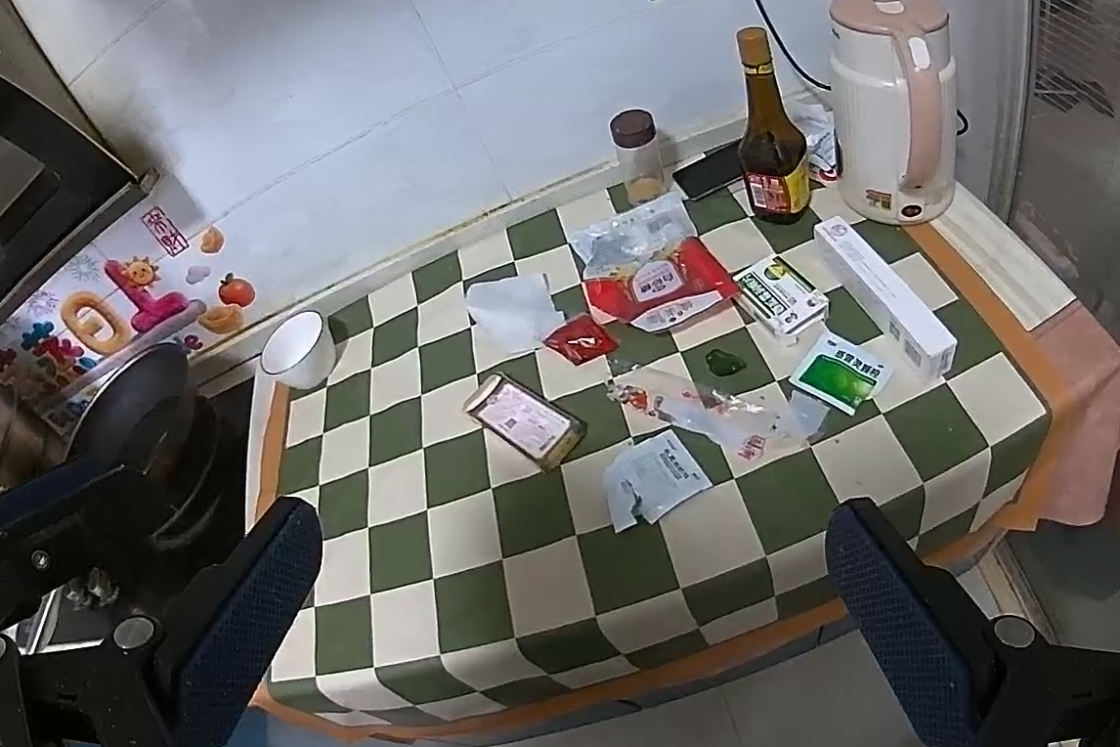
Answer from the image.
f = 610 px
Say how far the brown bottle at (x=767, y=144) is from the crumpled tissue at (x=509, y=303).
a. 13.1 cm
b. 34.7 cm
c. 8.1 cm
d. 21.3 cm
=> b
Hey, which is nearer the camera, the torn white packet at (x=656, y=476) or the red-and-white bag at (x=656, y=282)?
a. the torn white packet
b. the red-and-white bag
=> a
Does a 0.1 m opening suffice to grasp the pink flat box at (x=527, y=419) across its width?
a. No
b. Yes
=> b
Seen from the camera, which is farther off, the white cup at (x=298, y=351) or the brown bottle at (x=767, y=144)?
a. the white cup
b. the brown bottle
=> a
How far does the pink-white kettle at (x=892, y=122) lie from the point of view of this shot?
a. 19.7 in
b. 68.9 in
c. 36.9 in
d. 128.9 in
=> a
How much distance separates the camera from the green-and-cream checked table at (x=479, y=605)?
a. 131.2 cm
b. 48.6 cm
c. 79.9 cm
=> b
